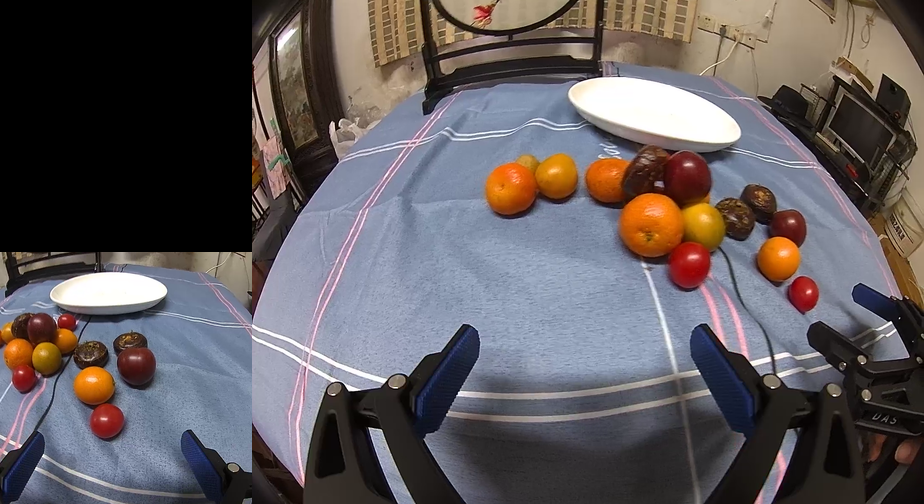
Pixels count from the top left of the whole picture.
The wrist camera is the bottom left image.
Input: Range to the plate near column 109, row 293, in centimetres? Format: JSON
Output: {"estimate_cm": 36.9}
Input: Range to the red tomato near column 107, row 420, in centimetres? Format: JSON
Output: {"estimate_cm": 13.7}
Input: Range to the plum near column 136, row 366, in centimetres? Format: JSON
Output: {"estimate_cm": 16.5}
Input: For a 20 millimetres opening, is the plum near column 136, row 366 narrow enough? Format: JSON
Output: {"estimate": false}
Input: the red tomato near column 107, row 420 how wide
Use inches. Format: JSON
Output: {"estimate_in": 1.2}
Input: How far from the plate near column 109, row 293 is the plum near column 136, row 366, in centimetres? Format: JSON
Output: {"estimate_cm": 28.9}
